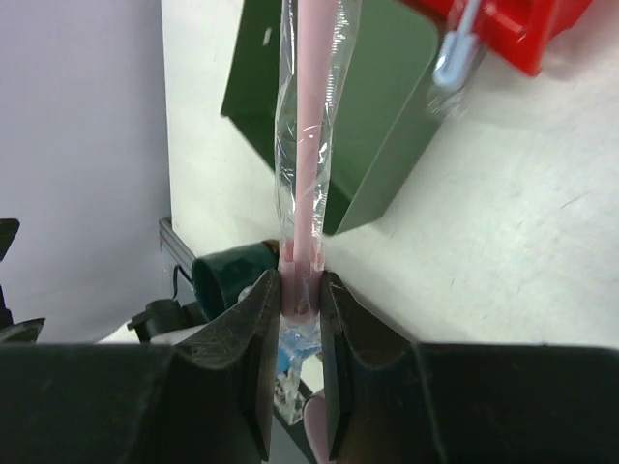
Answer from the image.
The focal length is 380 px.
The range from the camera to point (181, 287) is 33.6 inches.
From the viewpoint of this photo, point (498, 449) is 1.1 inches away.
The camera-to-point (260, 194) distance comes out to 20.3 inches.
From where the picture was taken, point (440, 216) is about 12.1 inches away.
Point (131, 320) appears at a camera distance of 24.3 inches.
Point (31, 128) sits 25.3 inches from the camera.
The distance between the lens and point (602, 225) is 8.8 inches.
